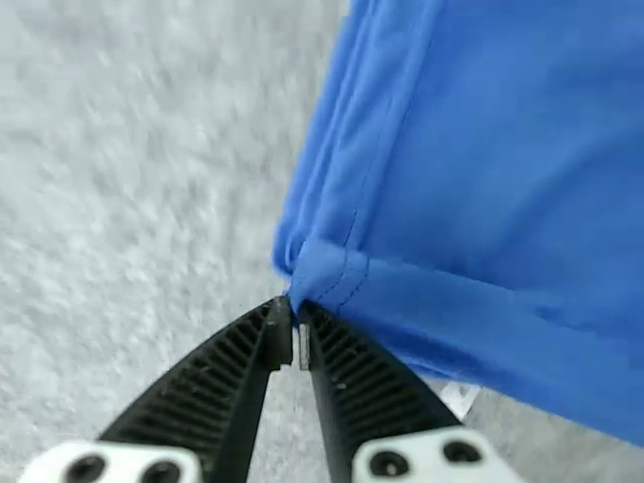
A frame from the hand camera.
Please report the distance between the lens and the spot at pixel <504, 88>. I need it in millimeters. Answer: The depth is 126 millimeters.
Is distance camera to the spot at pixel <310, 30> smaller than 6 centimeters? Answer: No.
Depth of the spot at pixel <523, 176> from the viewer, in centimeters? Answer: Somewhere near 13.0 centimeters.
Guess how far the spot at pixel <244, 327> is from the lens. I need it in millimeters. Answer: Roughly 116 millimeters.
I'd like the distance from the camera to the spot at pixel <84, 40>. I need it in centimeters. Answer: Approximately 12.9 centimeters.
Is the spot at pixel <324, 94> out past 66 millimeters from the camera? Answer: Yes.
